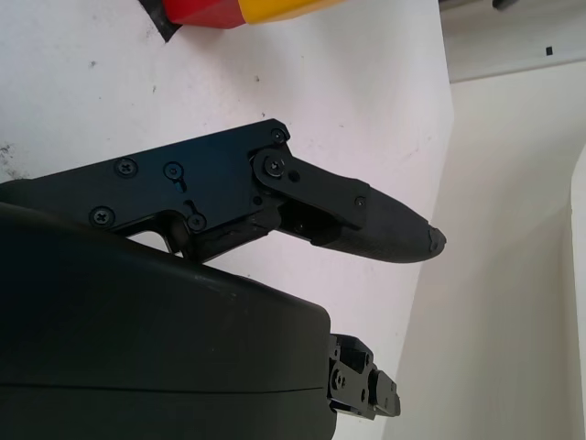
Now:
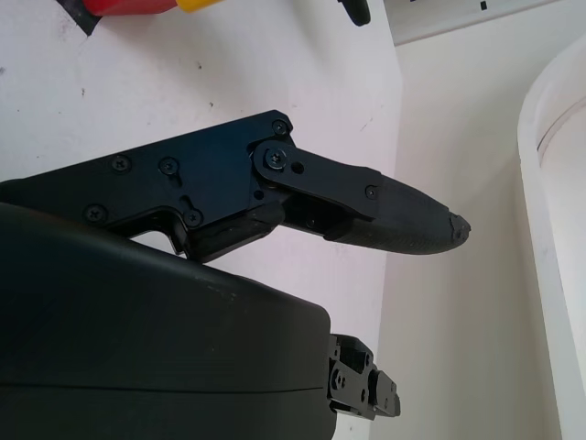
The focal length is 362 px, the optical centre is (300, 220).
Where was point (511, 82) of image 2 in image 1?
[571, 131]
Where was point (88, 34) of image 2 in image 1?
[166, 40]
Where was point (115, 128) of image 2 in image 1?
[175, 125]
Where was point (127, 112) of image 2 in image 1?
[188, 112]
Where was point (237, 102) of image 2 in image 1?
[288, 116]
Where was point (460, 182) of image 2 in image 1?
[502, 226]
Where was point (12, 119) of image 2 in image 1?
[92, 106]
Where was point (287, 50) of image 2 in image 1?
[343, 74]
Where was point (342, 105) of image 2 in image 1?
[390, 133]
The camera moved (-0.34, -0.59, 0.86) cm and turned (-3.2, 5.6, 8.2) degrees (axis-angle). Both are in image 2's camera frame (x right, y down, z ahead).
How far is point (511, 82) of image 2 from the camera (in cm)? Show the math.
In image 1: (571, 131)
Lens distortion: small
Without the rotation = (571, 131) rotated by (3.2, -5.6, -8.2) degrees = (508, 82)
Disparity in x = 508 - 511 = -3 px, too small to triangulate
Depth: about 104.3 cm
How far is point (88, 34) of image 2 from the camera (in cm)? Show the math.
In image 1: (166, 40)
Lens distortion: small
Without the rotation = (166, 40) rotated by (3.2, -5.6, -8.2) degrees = (91, 30)
Disparity in y = 30 - 34 = -4 px, too small to triangulate
Depth: about 17.4 cm
